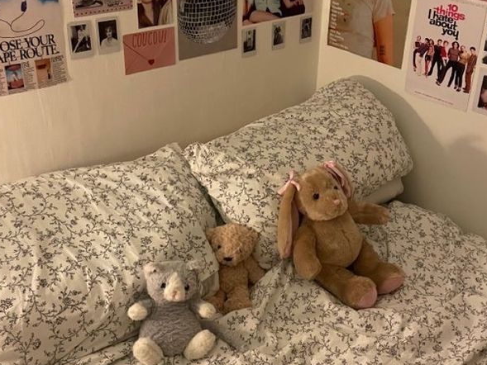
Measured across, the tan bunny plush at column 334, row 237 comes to 0.2 meters.
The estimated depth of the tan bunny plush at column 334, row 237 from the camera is 2.1 meters.
